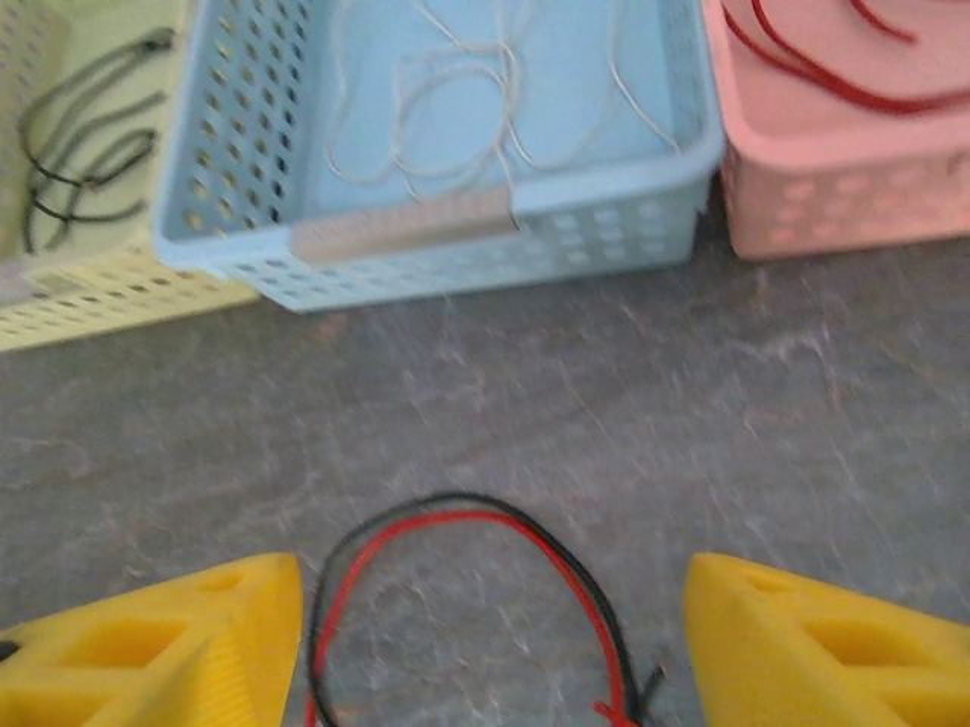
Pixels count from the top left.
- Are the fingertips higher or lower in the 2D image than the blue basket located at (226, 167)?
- Lower
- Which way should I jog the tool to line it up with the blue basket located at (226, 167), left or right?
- Left
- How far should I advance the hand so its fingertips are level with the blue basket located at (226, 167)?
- 206 millimeters
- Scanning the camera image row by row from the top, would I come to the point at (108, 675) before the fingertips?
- No
